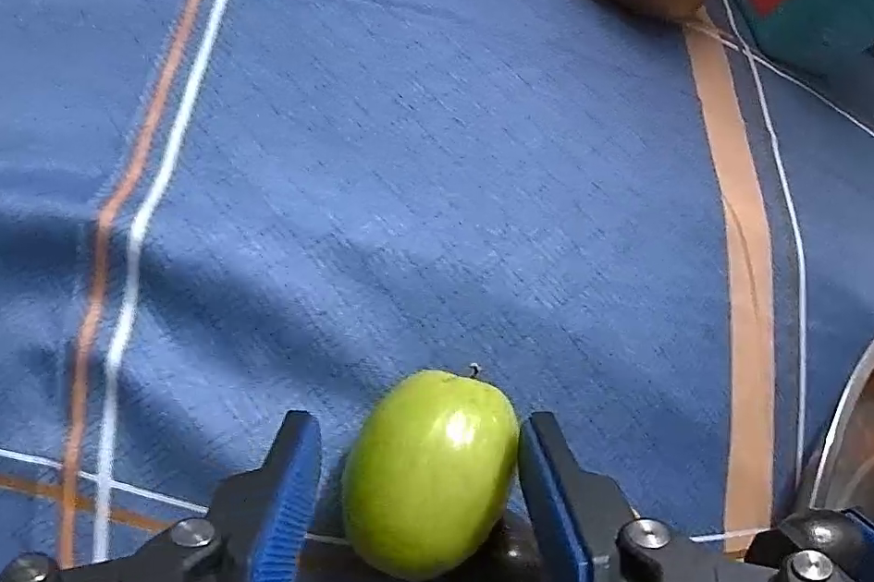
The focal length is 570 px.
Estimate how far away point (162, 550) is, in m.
0.07
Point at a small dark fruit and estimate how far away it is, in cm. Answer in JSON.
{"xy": [510, 555], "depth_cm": 12.4}
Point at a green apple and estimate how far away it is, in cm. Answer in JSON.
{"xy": [432, 477], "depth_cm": 11.3}
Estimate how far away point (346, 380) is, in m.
0.15
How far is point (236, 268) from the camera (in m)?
0.15
